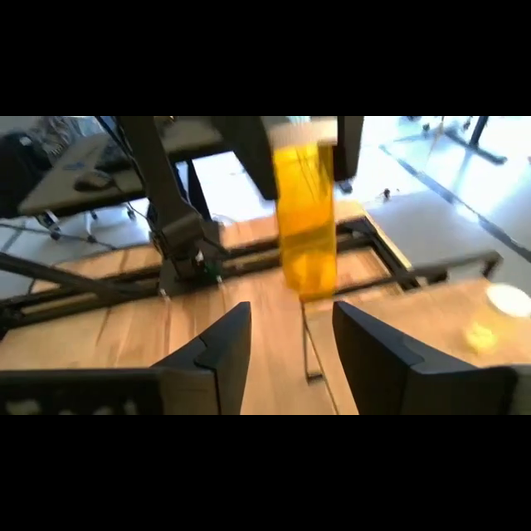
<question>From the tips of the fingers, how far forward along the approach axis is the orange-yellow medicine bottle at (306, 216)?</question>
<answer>4.0 centimetres</answer>
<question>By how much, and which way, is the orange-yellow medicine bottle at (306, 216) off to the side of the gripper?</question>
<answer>right: 0.7 centimetres</answer>
